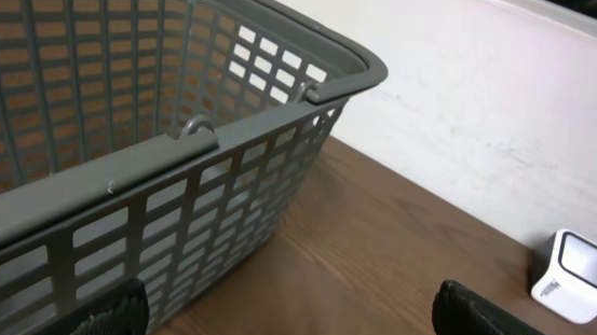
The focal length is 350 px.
The z-distance from the camera to point 180,311 is 14.6 inches.
Measured point to point, point 7,106 and point 426,60 are 24.6 inches apart.
The image puts point 311,25 at a depth of 15.1 inches.
For point 167,17 versus point 426,60, closer to the camera is point 167,17.
From the look of it, point 551,313 is 21.4 inches from the camera.
